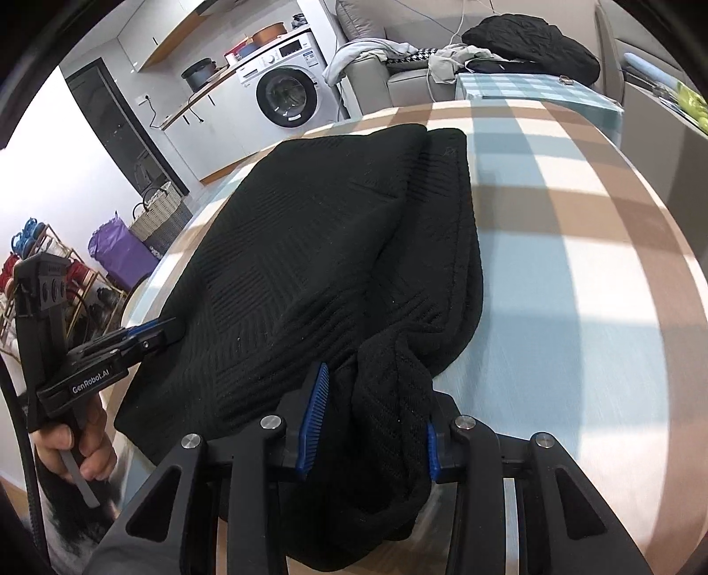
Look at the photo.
nearest pick (point (586, 209), the woven basket at pixel (159, 212))	Point (586, 209).
point (307, 150) camera range	247 mm.
which farther point (509, 396) vs point (521, 462)	Point (509, 396).
point (416, 428) depth estimate	77 mm.
viewer distance to point (554, 401)	101 mm.
